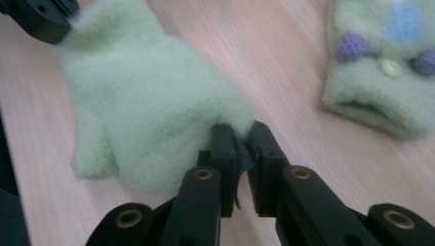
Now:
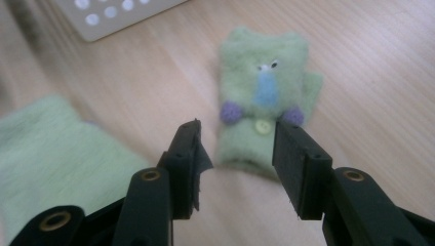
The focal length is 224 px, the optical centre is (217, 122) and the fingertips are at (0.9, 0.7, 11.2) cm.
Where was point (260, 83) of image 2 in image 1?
[395, 14]
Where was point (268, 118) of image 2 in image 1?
[399, 58]
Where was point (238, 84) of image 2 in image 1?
[362, 15]
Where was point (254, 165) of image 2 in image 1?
[377, 112]
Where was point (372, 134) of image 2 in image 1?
out of view
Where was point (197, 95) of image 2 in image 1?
[298, 30]
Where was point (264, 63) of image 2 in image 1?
out of view
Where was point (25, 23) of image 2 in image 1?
out of view
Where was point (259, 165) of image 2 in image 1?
[385, 111]
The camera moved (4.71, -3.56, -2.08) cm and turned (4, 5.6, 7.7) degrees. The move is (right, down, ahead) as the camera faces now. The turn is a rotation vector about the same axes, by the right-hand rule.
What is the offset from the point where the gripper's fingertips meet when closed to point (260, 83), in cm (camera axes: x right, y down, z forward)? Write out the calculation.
Same point in image 1: (395, 14)
Lens distortion: small
Corrected for the turn = (395, 14) rotated by (-4, -5.6, -7.7) degrees = (344, 20)
Parallax in x = 344 - 260 = 84 px
Pixels from centre = 344 - 217 = 127 px
Depth = (focal length * move right - pixels from centre * move ahead) / parallax = (224 * 4.71 - 127 * (-2.08)) / 84 = (1055.04 - (-264.16)) / 84 = 1319.2 / 84 = 15.7 cm
Right of the camera = (x - centre x) * depth / focal length = (260 - 217) * 15.7 / 224 = 3.0 cm
Down from the camera = (y - centre y) * depth / focal length = (83 - 122) * 15.7 / 224 = -2.7 cm
From the fingertips = (right, down, depth) - fingertips = (3.0, -2.7, 15.7) - (0.9, 0.7, 11.2) = (2.1, -3.4, 4.5) cm
Between the fingers? no
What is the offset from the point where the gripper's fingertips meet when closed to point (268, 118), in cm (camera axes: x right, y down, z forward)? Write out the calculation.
Same point in image 1: (399, 58)
Lens distortion: small
Corrected for the turn = (399, 58) rotated by (-4, -5.6, -7.7) degrees = (354, 58)
Parallax in x = 354 - 268 = 86 px
Pixels from centre = 354 - 217 = 137 px
Depth = (focal length * move right - pixels from centre * move ahead) / parallax = (224 * 4.71 - 137 * (-2.08)) / 86 = (1055.04 - (-284.96)) / 86 = 1340 / 86 = 15.6 cm
Right of the camera = (x - centre x) * depth / focal length = (268 - 217) * 15.6 / 224 = 3.6 cm
Down from the camera = (y - centre y) * depth / focal length = (118 - 122) * 15.6 / 224 = -0.3 cm
From the fingertips = (right, down, depth) - fingertips = (3.6, -0.3, 15.6) - (0.9, 0.7, 11.2) = (2.7, -1.0, 4.4) cm
Between the fingers? no
